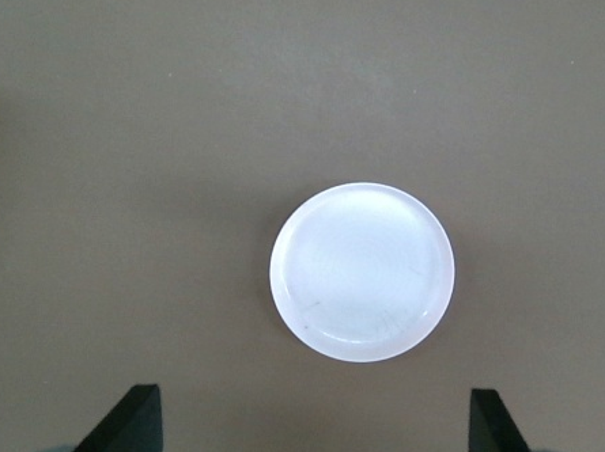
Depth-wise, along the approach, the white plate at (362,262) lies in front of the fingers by 374 millimeters.
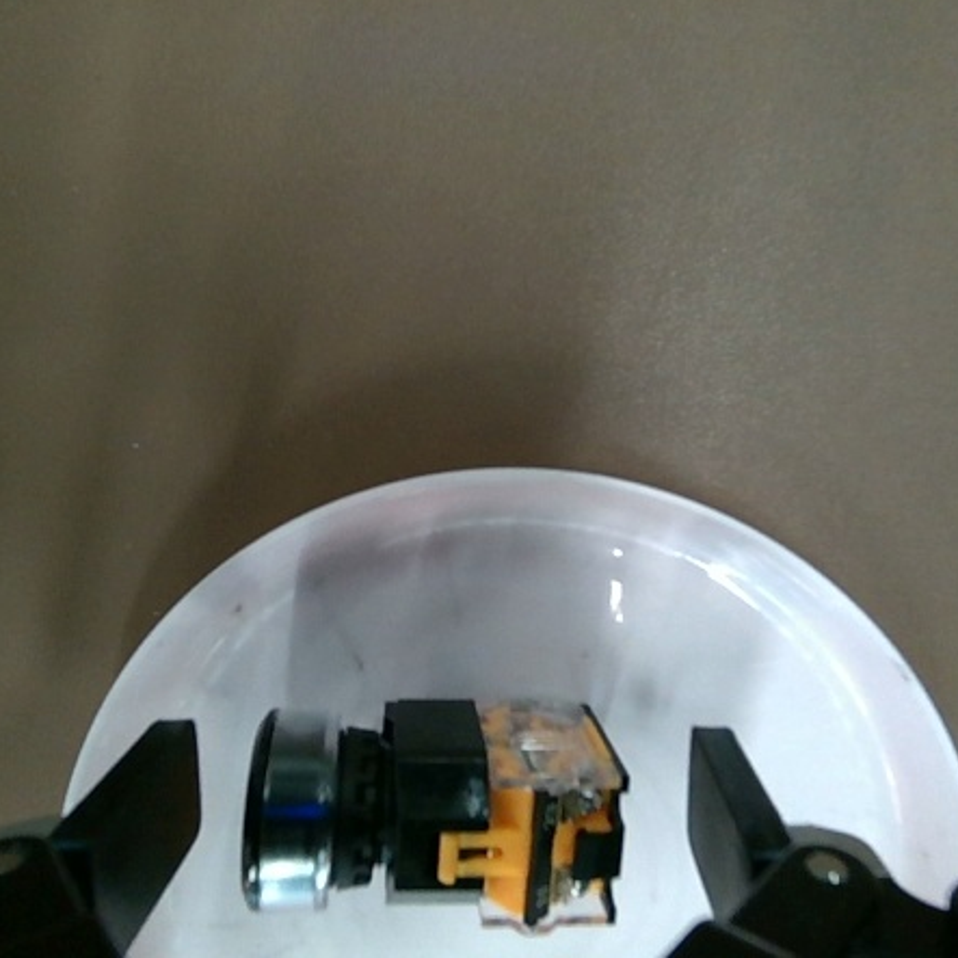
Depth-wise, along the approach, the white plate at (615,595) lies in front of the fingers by 12 millimeters.
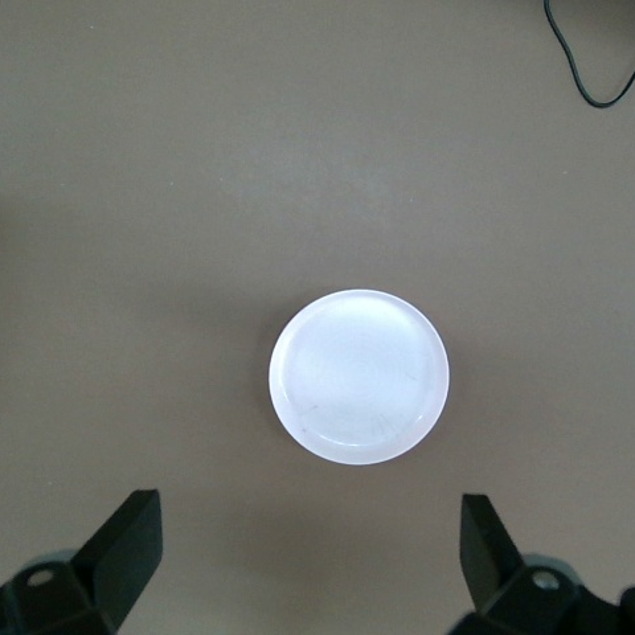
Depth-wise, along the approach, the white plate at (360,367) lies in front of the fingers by 373 millimeters.
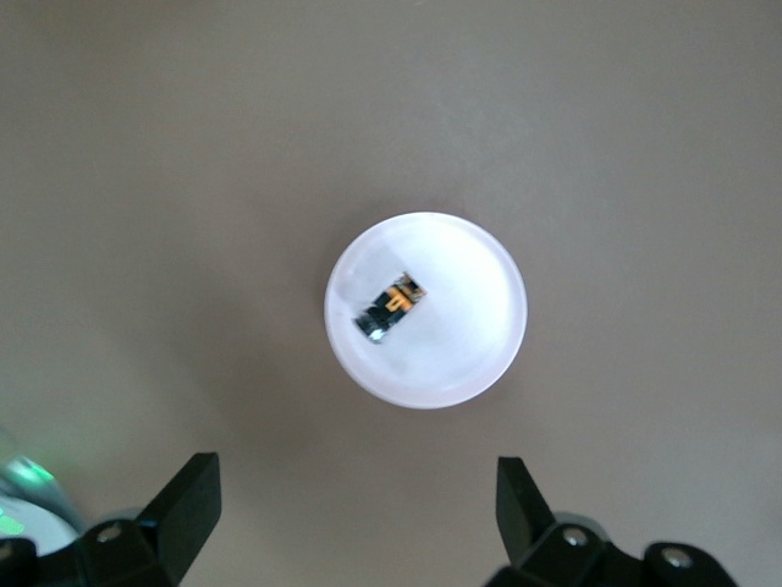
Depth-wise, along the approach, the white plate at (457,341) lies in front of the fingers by 286 millimeters.
